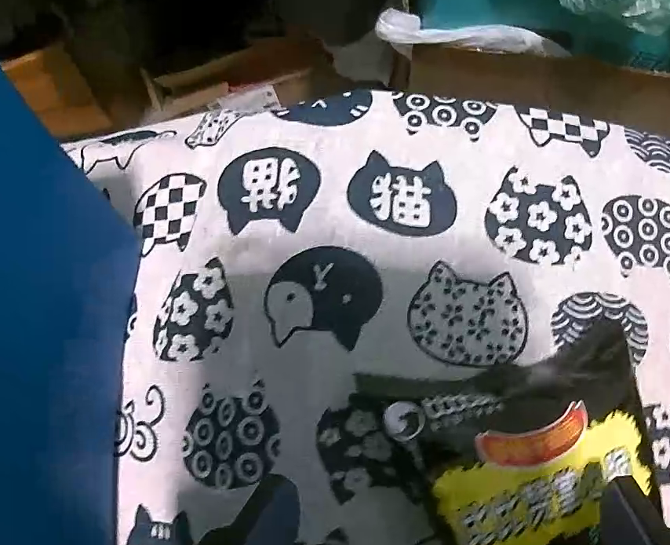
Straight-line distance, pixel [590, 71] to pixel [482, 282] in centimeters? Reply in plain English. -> Approximately 24.2 cm.
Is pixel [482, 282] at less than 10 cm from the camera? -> Nope.
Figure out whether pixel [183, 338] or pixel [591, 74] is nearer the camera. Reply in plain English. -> Pixel [183, 338] is closer.
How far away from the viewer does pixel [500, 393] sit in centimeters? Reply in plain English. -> 11.8 cm.
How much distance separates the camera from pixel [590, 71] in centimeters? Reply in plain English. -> Approximately 29.5 cm.
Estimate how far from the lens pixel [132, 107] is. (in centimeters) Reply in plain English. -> Close to 70.7 cm.
